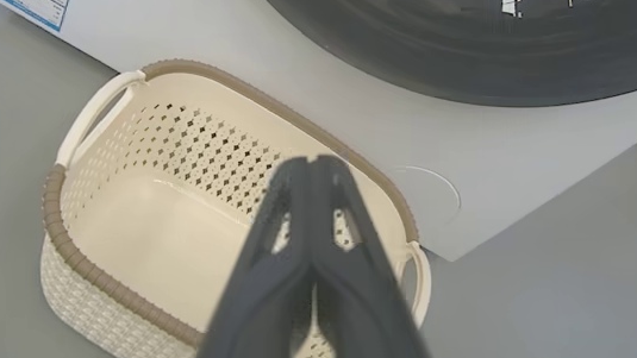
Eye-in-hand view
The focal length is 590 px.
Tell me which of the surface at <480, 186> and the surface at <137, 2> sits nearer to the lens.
The surface at <137, 2>.
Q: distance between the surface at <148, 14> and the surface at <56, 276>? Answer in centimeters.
25.1 cm.
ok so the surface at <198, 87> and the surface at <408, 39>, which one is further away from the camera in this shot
The surface at <198, 87>.
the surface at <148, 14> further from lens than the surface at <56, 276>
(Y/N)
Y.
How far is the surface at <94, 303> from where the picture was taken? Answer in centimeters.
40.3 cm.
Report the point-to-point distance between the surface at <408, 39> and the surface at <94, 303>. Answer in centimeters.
28.9 cm.
